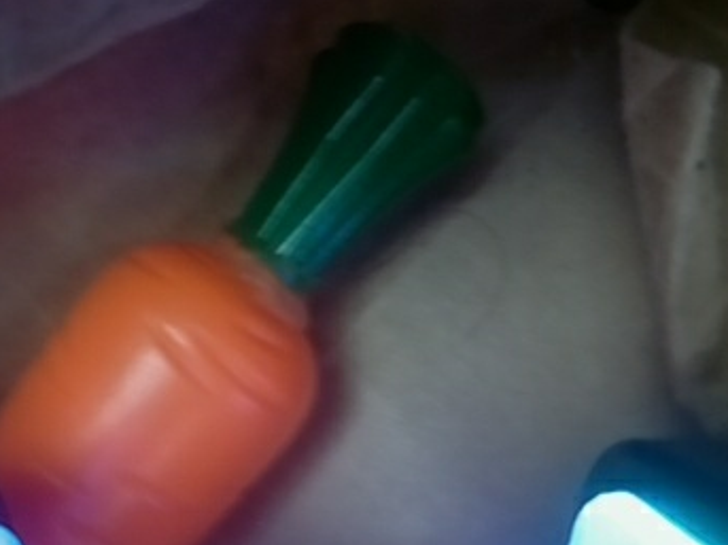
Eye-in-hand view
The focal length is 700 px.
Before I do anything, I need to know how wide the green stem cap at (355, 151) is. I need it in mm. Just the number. 17
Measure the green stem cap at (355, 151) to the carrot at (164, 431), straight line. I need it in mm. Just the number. 38
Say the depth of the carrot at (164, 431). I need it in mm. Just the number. 75
